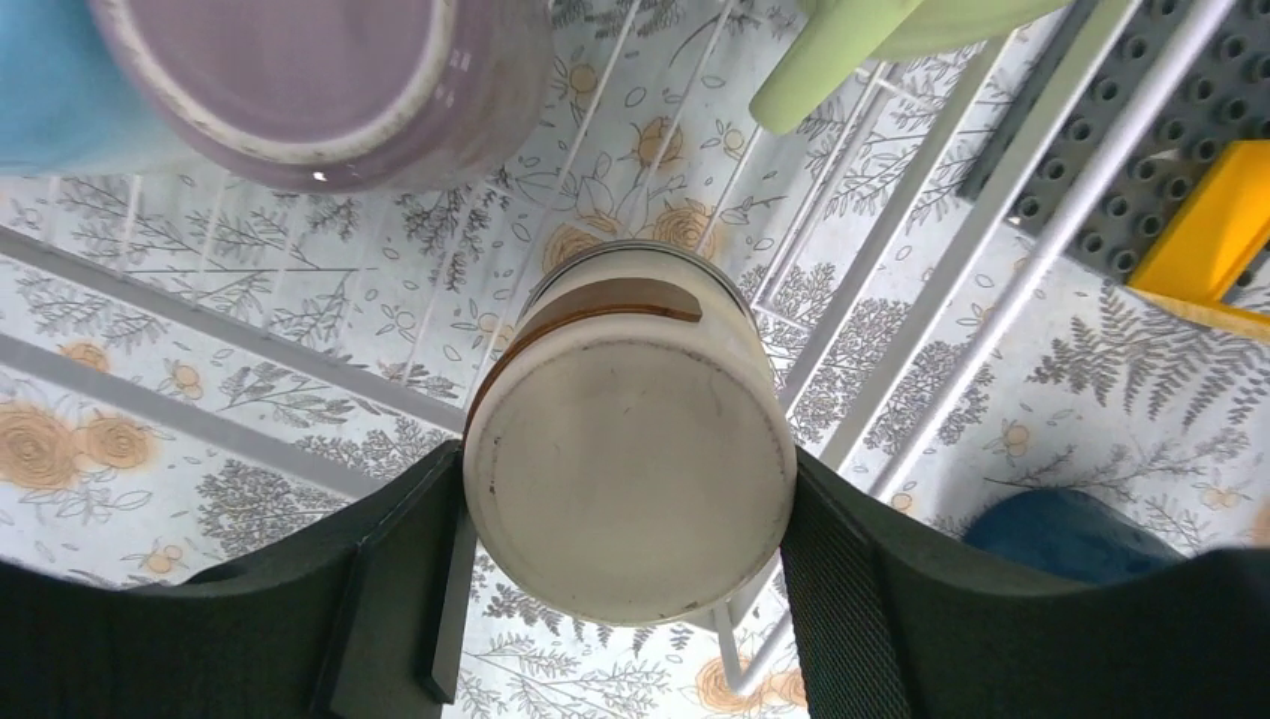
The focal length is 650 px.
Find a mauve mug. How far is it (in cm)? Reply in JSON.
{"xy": [301, 74], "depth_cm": 12.9}
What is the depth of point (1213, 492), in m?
0.31
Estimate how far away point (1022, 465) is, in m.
0.30
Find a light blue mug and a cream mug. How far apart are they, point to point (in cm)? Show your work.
Light blue mug: at (45, 90), depth ≈ 13.6 cm
Cream mug: at (631, 450), depth ≈ 11.8 cm
Offset in the image plane ≈ 14.5 cm
Depth offset = 13.6 − 11.8 = 1.8 cm
Straight-line distance = √(offset in the image plane² + depth offset²) = √(14.5² + 1.8²) = 14.6 cm
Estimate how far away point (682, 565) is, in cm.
12.5
